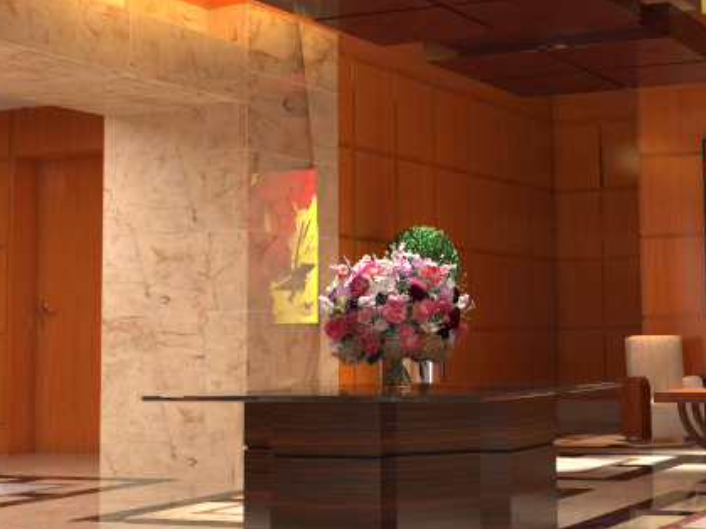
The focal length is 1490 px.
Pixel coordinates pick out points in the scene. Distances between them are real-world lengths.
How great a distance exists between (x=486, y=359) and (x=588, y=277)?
2226 mm

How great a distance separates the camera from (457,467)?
6.32 m

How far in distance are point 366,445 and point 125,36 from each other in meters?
4.71

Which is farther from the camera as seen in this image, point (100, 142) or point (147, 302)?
point (100, 142)

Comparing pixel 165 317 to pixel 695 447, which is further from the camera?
pixel 695 447

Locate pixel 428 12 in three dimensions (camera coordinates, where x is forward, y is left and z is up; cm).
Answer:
(1057, -53, 179)

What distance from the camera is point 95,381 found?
45.7 feet

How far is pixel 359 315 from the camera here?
6629 mm

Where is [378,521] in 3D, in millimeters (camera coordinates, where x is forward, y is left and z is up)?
(6123, -108, -1033)

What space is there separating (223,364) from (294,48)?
2.55 m

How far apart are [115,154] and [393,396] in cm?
632

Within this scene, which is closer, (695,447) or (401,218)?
(695,447)

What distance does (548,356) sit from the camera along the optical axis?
17025mm

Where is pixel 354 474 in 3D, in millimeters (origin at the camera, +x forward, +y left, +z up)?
(6184, -13, -851)

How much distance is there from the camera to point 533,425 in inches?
256

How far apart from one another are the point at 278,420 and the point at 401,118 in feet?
26.2

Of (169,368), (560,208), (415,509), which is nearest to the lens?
(415,509)

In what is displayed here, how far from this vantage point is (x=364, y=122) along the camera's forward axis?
13.4m

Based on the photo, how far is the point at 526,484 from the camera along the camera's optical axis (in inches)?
253

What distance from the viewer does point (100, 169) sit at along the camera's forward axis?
45.9ft

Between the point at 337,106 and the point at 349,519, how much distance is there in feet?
21.7

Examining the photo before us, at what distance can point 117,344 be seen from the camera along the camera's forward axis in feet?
38.4

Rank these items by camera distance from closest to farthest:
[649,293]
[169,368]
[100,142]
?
[169,368], [100,142], [649,293]
